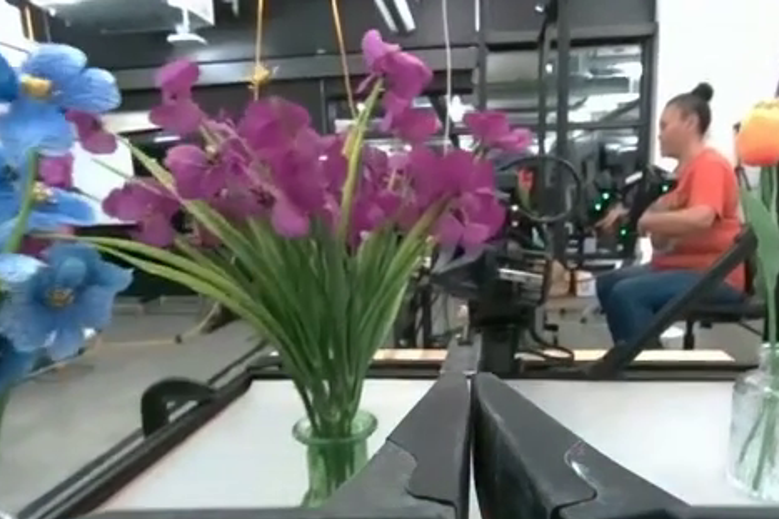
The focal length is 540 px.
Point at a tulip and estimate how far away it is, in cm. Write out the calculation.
Location: (763, 141)
Edges: (763, 102), (763, 166)
Apparent size = 166 - 102 = 64 px
Real size ≈ 4.6 cm
Distance = focal length * real size / apparent size = 540 * 4.6 / 64 = 38.8 cm
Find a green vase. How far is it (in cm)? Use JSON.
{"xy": [336, 453], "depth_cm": 29.6}
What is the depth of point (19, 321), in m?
0.172
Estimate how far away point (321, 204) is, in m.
0.229
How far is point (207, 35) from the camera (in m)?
4.235
